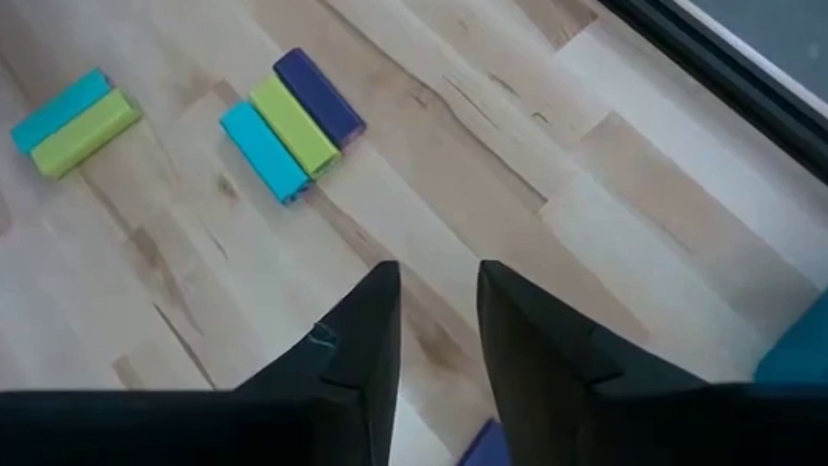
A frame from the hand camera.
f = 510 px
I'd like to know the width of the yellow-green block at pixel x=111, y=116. About 2.7cm.
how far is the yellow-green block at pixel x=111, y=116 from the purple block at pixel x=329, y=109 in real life About 15.7cm.
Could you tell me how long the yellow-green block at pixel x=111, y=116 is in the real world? About 7.6cm.
